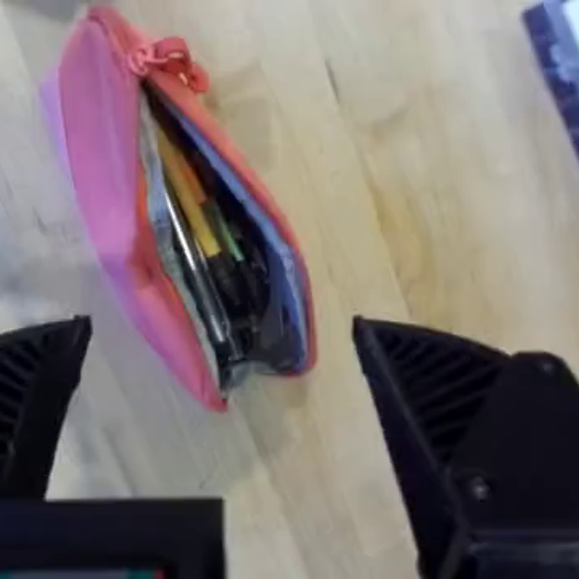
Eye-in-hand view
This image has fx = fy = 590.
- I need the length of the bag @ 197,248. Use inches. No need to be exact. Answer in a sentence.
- The estimate for the length of the bag @ 197,248 is 9 inches.
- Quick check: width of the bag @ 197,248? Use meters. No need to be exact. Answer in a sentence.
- The true width of the bag @ 197,248 is 0.09 meters.
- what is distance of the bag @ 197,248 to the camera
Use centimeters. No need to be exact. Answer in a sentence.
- The bag @ 197,248 lies at roughly 35 centimeters from the camera.
